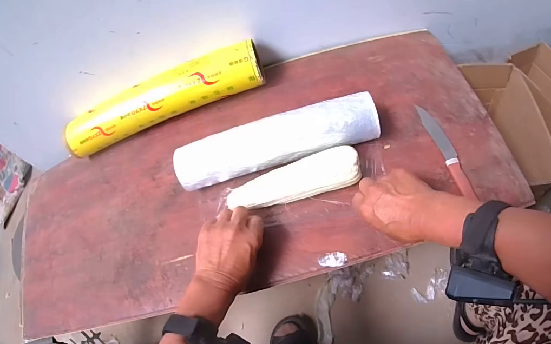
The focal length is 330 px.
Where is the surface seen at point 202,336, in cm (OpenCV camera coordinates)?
(-7.9, 16.4, 30.5)

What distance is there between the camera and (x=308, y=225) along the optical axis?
451 mm

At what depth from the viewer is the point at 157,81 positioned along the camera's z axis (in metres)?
0.547

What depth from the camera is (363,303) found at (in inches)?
25.08

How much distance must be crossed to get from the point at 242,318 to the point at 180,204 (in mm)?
333

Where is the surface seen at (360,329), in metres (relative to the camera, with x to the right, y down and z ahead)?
(0.172, 0.320, 0.612)

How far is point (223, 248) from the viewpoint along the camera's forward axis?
0.385 metres

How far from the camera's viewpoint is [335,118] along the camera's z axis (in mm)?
452

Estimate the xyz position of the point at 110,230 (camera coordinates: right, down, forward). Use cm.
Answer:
(-30.1, 9.5, 54.4)

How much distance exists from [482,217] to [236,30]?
1.600 ft

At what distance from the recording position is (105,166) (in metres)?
0.619

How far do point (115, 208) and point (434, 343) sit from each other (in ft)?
2.227

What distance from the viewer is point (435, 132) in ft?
1.532

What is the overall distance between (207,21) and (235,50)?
73mm

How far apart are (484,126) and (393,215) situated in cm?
26.4

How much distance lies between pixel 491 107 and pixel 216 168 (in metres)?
0.631

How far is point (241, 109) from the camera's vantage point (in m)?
0.585

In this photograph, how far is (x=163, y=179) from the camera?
557 mm
